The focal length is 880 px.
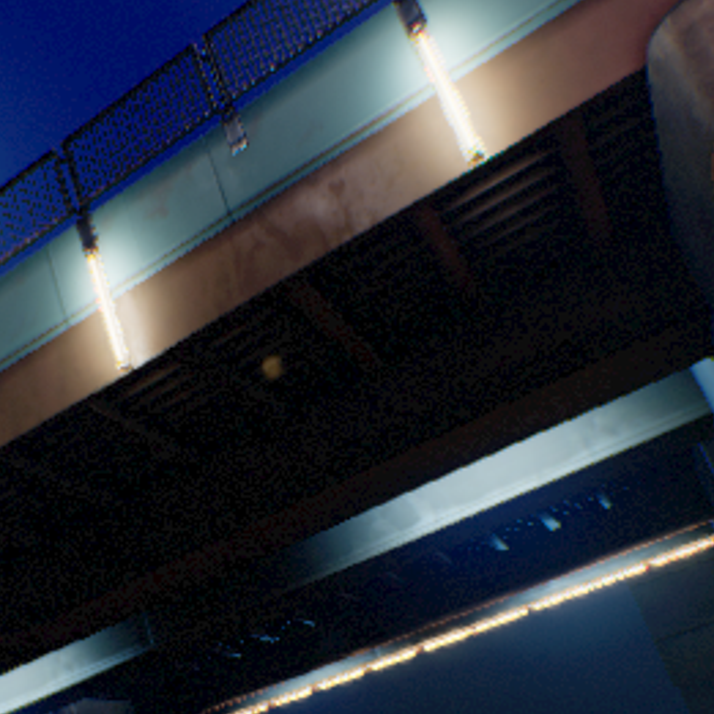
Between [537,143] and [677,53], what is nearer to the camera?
[677,53]

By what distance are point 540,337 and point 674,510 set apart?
1663cm

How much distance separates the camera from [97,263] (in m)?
12.4

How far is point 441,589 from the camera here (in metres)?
29.3

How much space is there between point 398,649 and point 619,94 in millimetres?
27985

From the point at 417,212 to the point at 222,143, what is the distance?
9.62 feet

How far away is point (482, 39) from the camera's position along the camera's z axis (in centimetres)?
1119

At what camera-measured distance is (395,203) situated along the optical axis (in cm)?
1097

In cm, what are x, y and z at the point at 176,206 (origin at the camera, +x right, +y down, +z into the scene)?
(-249, -193, 1217)

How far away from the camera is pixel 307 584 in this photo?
19.2m

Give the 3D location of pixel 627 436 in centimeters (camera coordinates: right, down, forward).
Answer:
(513, 171, 1792)

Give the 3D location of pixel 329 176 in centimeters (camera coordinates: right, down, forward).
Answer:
(-42, -209, 1144)

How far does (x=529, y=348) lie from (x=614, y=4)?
4497mm

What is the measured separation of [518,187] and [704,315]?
10.8 ft

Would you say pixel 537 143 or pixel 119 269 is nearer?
pixel 537 143

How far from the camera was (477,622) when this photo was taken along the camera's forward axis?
111 ft

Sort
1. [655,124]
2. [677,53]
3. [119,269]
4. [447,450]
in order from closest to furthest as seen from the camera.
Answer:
[677,53]
[655,124]
[119,269]
[447,450]

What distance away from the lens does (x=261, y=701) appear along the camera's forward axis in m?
35.7

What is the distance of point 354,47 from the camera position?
38.8 feet

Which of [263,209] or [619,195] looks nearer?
[263,209]

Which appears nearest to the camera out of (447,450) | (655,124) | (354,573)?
(655,124)

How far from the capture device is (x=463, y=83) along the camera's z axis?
11.1 meters

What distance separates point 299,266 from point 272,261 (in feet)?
1.33
